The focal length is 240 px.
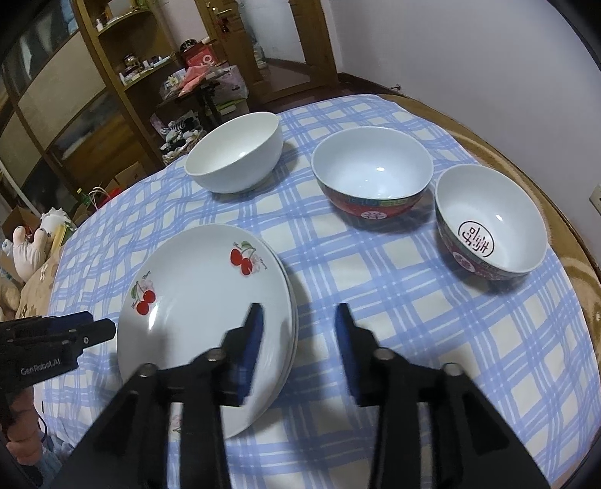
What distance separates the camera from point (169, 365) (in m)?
0.172

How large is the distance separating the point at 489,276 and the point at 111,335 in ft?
1.002

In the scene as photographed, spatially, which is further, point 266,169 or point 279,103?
point 279,103

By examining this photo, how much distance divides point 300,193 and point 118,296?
0.925 feet

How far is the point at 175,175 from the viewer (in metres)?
0.382

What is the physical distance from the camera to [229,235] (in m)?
0.199

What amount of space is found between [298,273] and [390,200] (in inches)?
3.75

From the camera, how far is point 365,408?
0.126m

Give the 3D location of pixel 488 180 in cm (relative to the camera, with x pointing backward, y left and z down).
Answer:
(-16.6, -17.9, -6.2)

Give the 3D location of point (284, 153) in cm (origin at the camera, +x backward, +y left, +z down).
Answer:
(-31.7, 2.3, -12.9)

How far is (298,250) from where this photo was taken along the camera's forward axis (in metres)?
0.212

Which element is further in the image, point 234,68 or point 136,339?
point 234,68

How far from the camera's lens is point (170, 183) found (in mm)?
359

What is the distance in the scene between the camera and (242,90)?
49.14 inches

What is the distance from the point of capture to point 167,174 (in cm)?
39.5

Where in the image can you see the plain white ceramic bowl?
(235,153)

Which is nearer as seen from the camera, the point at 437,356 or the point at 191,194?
the point at 437,356

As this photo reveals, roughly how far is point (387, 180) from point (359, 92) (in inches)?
70.79
